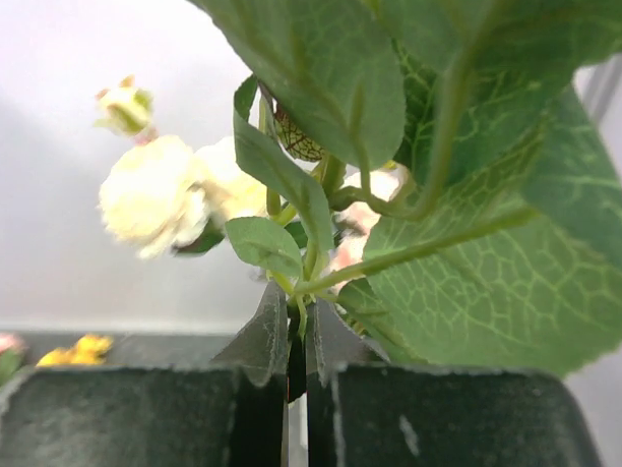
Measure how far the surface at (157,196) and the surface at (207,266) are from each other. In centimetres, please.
52.4 centimetres
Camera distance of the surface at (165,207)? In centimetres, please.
22.9 centimetres
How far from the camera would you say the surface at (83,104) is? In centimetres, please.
57.4 centimetres
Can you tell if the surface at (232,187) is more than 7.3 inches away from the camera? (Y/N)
Y
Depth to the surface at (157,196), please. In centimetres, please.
22.8 centimetres
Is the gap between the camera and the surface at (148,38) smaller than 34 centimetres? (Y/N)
N
